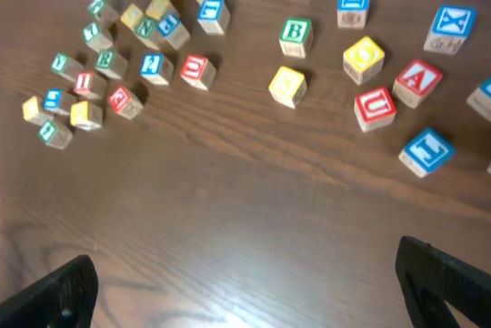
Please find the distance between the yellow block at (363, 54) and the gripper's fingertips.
Distance is 28.3 cm.

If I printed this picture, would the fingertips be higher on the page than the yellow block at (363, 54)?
No.

